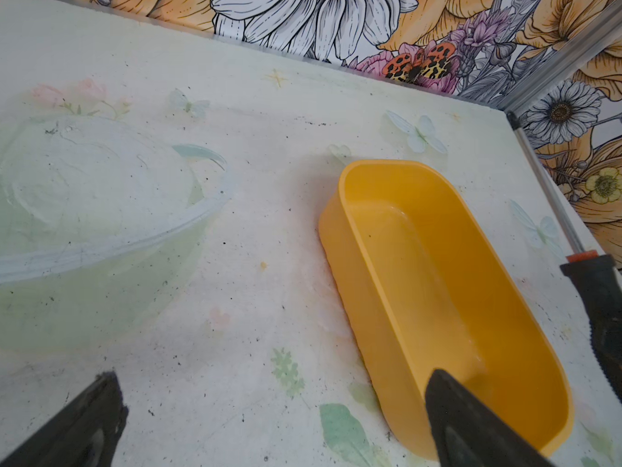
The surface at 204,44 is at a depth of 15.0 inches.
Of the two, the surface at 33,390 and the surface at 320,58, the farther is the surface at 320,58.
For the surface at 70,382 versus the surface at 375,278, the deeper object is the surface at 375,278.
Of the surface at 537,428 and the surface at 69,189, the one sitting further away is the surface at 537,428.
Straight-line distance, the surface at 69,189 to the surface at 33,390: 5.3 inches.
Taking depth into account, the surface at 320,58 and the surface at 375,278 are 16.5 inches apart.
The vector from the surface at 204,44 to the surface at 537,428 has a length of 19.7 inches.
